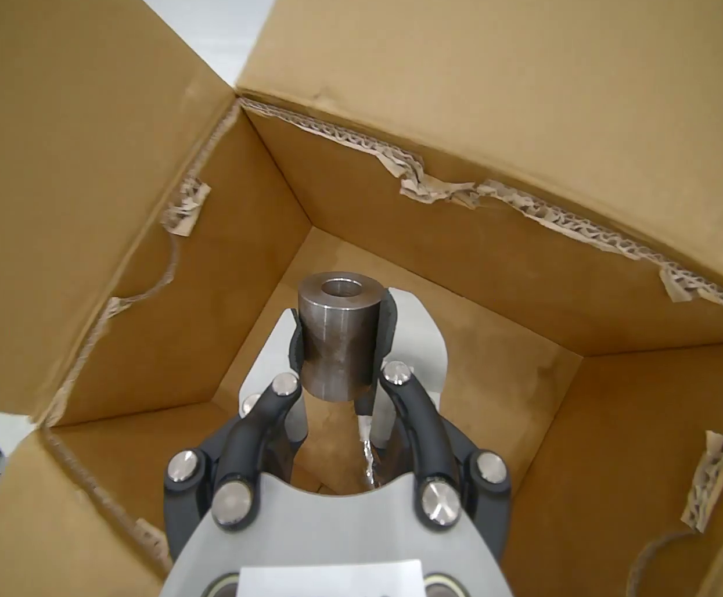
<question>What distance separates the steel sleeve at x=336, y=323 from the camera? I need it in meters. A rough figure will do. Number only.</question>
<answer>0.11</answer>
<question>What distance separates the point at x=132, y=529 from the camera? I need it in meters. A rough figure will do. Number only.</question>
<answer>0.13</answer>
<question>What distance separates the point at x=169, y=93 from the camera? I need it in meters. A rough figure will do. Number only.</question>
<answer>0.14</answer>
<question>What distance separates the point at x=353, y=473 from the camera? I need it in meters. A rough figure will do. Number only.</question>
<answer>0.26</answer>
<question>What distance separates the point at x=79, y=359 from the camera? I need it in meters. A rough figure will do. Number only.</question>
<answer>0.15</answer>
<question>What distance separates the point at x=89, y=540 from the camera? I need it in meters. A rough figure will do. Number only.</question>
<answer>0.12</answer>
